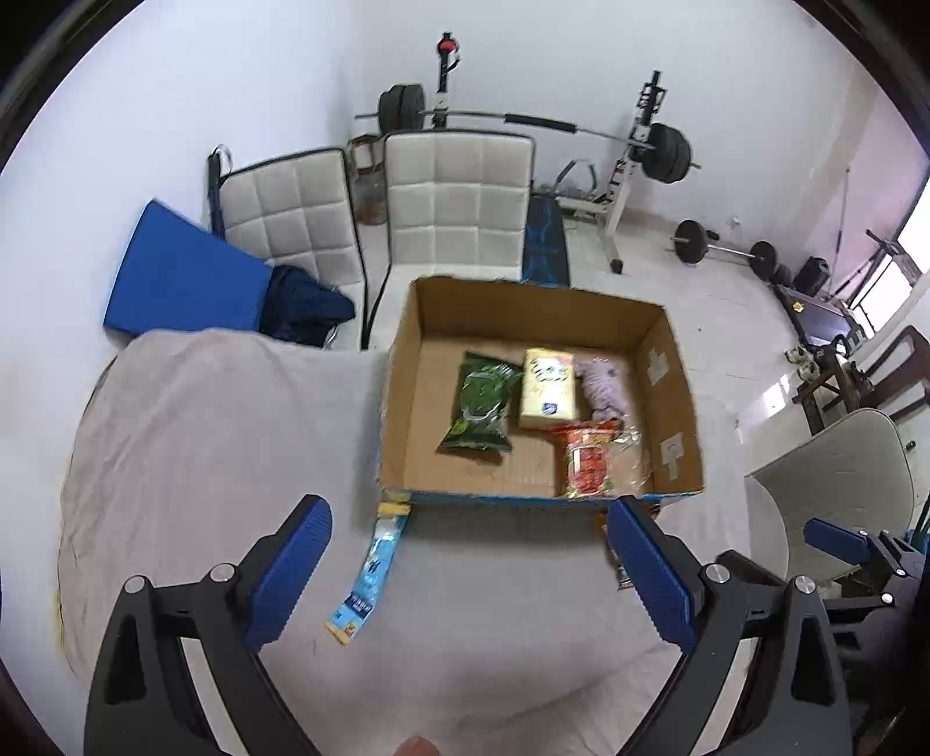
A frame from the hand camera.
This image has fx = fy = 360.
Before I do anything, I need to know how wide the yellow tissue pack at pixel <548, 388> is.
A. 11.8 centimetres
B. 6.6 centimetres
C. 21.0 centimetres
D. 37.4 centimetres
B.
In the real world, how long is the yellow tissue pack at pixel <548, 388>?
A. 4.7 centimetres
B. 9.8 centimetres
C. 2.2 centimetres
B.
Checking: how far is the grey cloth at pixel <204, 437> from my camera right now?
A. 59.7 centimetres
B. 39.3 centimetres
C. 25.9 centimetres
B.
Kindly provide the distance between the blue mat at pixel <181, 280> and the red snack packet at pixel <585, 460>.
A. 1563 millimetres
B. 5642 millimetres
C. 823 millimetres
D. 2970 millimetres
C.
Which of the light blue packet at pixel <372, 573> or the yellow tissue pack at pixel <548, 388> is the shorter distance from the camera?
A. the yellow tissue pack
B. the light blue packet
B.
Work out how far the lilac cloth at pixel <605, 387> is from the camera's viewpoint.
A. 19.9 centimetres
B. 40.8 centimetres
B.
